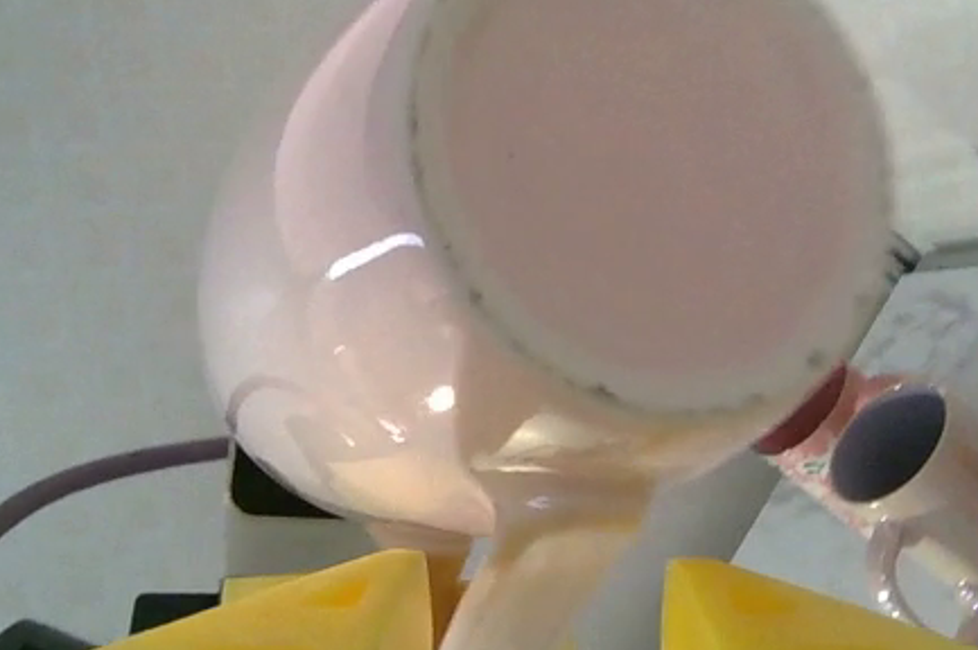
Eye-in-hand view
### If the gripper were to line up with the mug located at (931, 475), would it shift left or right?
Right.

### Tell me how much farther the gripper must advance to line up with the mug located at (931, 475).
303 mm.

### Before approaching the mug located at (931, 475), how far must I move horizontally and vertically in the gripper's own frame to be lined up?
199 mm to the right / 223 mm down.

